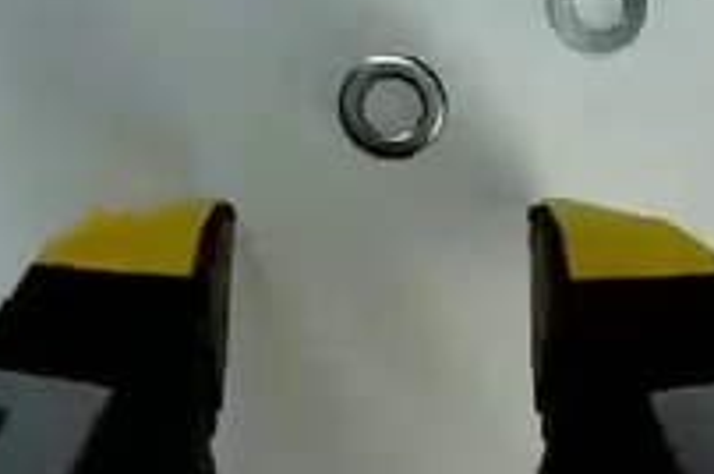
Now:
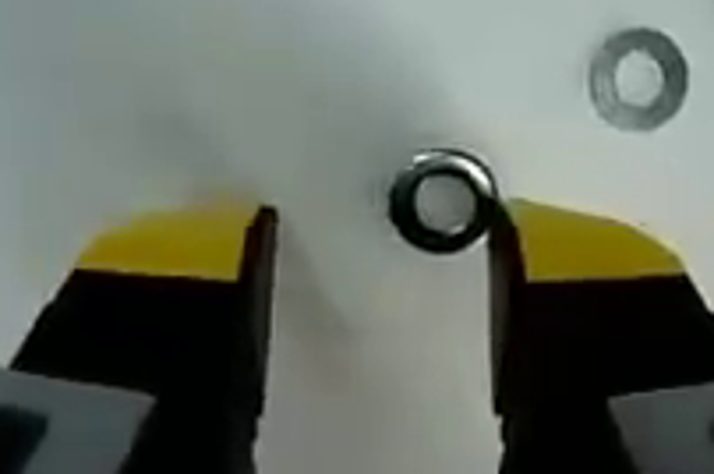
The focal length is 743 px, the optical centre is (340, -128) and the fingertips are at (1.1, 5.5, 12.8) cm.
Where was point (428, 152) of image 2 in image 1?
[382, 54]
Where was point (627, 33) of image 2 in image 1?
out of view
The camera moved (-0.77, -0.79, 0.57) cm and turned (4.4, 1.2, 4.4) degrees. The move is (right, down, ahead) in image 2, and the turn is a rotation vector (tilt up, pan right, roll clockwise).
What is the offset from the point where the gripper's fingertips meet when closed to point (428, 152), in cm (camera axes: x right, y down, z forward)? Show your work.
In image 1: (382, 54)
Lens distortion: large, but it has little effect on this depth
With the camera's turn undone = (382, 54) rotated by (-4.4, -1.2, -4.4) degrees = (384, 112)
Shift in x = 384 − 428 = -44 px
Pixels from centre = 384 − 340 = 44 px
Depth = (focal length × move right − pixels from centre × move ahead) ÷ shift = (743 × (-0.77) − 44 × 0.57) ÷ (-44) = (-572.11 − 25.08) ÷ (-44) = -597.19 ÷ (-44) = 13.6 cm
Right of the camera ≈ 1.7 cm
Down from the camera ≈ 5.4 cm
Offset = (right, down, depth) − fingertips = (1.7, 5.4, 13.6) − (1.1, 5.5, 12.8) = (0.6, -0.1, 0.8) cm
Between the fingers? maybe
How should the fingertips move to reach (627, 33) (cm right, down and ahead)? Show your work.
In image 1: out of view, so can't triangulate
Estimated depth ≈ 13.6 cm
Right of the camera ≈ 5.6 cm
Down from the camera ≈ 3.2 cm
Offset = (right, down, depth) − fingertips = (5.6, 3.2, 13.6) − (1.1, 5.5, 12.8) = (4.5, -2.3, 0.8) cm
Between the fingers? no
